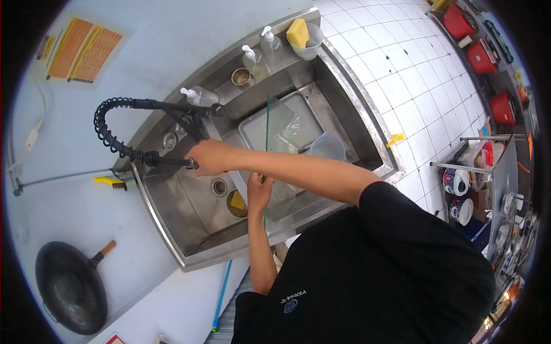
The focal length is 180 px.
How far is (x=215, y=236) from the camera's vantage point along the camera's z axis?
3.492ft

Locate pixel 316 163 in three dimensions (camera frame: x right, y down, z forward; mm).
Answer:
(68, -21, 285)

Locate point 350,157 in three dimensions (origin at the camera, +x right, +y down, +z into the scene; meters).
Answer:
(0.407, -0.103, 0.882)

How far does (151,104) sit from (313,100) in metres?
0.770

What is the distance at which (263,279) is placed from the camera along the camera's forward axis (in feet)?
1.304

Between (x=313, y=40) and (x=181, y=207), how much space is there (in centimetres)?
111.2

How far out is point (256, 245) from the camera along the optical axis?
0.417 metres

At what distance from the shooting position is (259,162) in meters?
0.311

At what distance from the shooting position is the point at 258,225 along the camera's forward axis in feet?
1.419

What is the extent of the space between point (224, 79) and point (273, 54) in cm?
21.7

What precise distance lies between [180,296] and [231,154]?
2.729 ft

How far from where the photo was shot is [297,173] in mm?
293

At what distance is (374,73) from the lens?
122.1 cm

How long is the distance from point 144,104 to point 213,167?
0.283m

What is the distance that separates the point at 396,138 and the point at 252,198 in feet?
1.856

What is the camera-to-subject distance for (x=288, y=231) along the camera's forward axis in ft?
2.317

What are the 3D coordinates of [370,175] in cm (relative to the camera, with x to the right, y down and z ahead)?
(15.7, -0.2, 25.9)

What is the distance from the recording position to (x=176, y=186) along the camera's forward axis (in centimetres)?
101.5
